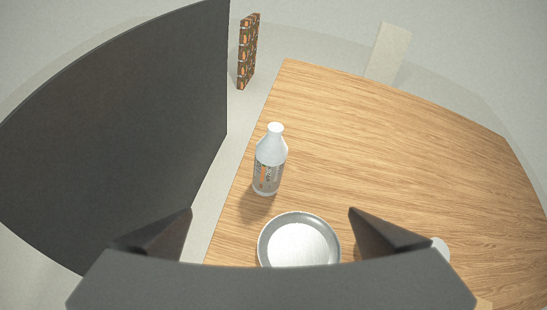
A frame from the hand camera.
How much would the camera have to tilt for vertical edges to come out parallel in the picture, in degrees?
46°
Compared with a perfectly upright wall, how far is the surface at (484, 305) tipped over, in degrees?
90°
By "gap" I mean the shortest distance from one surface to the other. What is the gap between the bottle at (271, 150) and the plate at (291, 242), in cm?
6.2cm
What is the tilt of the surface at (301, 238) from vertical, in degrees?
90°
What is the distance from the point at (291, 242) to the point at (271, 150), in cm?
19.9cm
